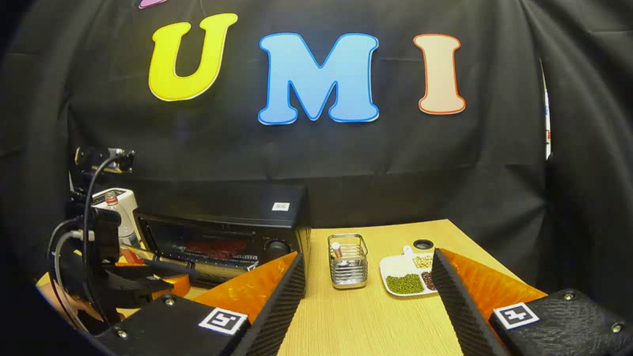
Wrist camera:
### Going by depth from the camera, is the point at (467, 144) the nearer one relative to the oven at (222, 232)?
No

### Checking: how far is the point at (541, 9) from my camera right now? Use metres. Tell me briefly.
From where the picture was taken, the point at (541, 9) is about 0.428 metres away.

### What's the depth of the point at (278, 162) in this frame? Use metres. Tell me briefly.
The z-distance from the camera to the point at (278, 162) is 0.717 metres.

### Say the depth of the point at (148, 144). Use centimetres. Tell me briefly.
The point at (148, 144) appears at a camera distance of 72.1 centimetres.

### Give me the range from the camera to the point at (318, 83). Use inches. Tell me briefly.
The point at (318, 83) has a depth from the camera of 25.9 inches.

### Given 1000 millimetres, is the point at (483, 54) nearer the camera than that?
Yes

